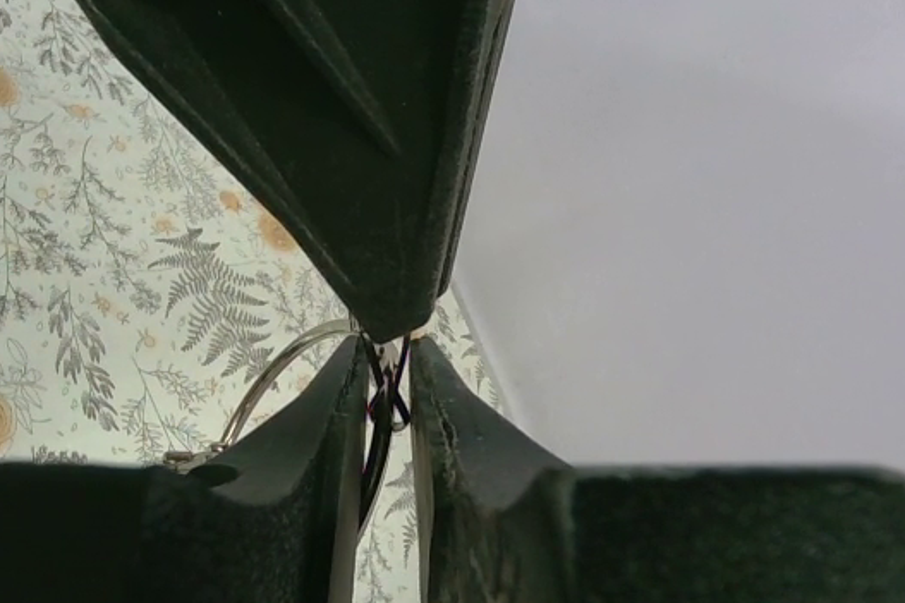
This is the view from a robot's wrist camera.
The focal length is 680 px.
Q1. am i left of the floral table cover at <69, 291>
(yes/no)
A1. no

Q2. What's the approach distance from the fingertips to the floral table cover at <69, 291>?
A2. approximately 207 millimetres

